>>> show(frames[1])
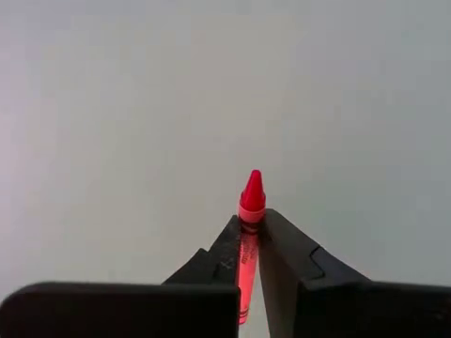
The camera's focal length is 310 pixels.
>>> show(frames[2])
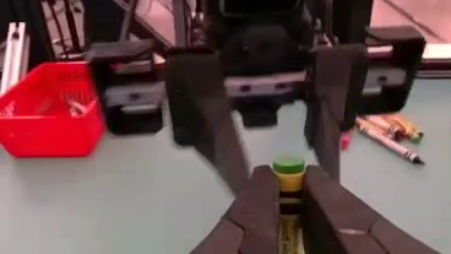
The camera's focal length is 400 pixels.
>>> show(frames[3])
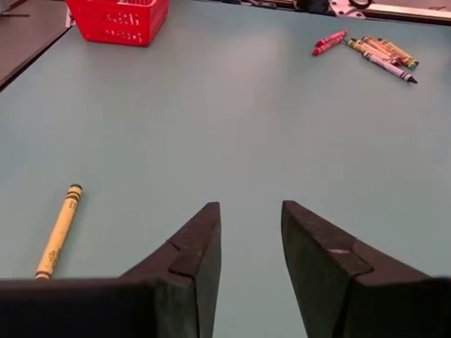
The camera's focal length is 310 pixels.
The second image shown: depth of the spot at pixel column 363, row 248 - 6.3 centimeters
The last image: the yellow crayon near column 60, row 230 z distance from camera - 19.2 centimeters
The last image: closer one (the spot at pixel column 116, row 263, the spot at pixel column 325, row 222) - The spot at pixel column 325, row 222
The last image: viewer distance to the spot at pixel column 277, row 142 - 28.5 centimeters
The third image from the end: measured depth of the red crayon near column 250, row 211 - 9.6 centimeters
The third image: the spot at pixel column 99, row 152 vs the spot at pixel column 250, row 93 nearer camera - The spot at pixel column 99, row 152
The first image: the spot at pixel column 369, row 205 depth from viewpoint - 15.8 centimeters
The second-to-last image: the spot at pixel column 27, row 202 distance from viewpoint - 39.1 centimeters
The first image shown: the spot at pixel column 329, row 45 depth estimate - 16.3 centimeters
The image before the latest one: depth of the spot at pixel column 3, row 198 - 39.9 centimeters
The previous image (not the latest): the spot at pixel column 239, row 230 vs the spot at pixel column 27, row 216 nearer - The spot at pixel column 239, row 230
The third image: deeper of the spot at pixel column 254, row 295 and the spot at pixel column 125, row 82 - The spot at pixel column 125, row 82
